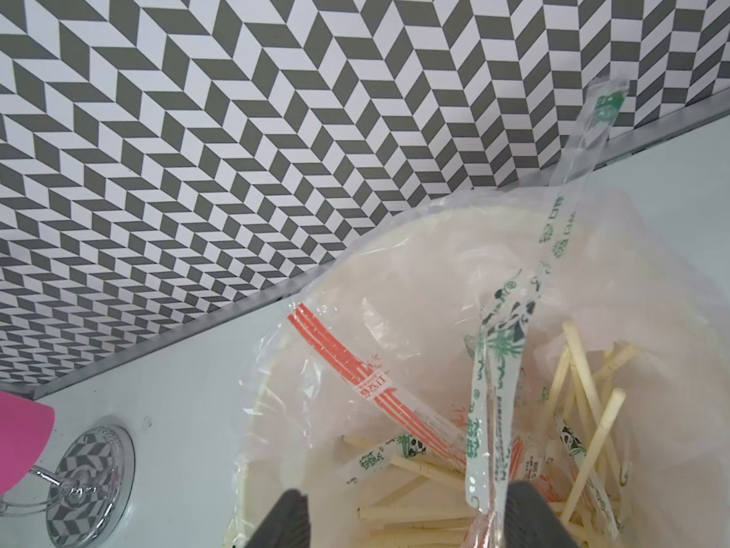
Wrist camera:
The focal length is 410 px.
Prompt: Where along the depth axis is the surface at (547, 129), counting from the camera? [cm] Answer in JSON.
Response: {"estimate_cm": 39.1}

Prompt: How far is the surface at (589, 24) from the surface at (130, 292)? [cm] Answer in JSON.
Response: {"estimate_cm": 55.7}

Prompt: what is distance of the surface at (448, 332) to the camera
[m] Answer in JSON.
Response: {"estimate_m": 0.226}

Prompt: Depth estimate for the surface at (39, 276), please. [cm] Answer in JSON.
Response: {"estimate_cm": 48.5}

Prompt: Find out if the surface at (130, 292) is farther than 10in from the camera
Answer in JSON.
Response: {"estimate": true}

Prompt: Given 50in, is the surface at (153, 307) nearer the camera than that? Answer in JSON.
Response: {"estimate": true}

